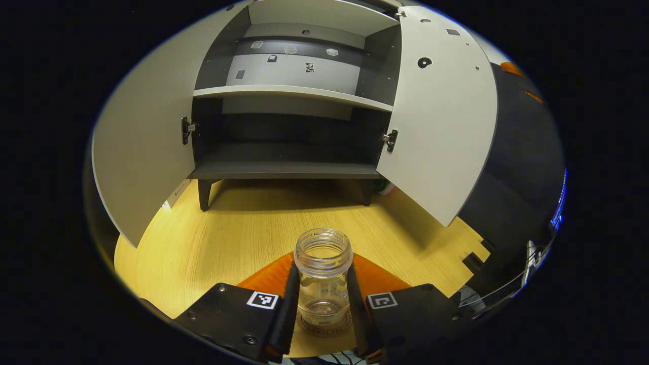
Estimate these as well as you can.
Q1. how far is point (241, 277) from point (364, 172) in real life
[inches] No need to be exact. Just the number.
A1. 15

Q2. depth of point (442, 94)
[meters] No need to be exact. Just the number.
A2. 0.19

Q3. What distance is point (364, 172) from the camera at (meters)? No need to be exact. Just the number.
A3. 0.39

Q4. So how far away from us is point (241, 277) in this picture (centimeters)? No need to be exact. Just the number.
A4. 22

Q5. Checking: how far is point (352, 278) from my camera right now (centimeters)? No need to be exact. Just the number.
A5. 10

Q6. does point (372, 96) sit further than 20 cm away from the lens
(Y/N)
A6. Y.

